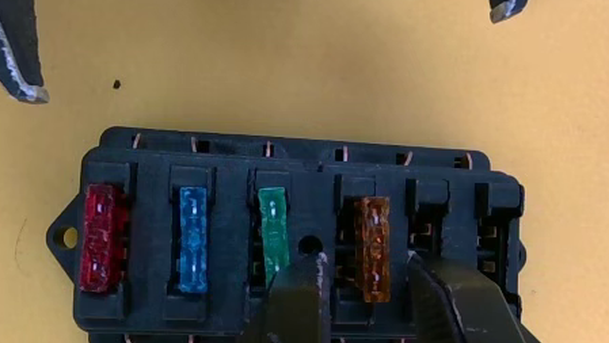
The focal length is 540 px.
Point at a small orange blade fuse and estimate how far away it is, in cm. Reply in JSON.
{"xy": [370, 209], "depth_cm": 10.8}
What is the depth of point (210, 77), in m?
0.130
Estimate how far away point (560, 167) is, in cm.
14.4
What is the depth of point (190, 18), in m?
0.129
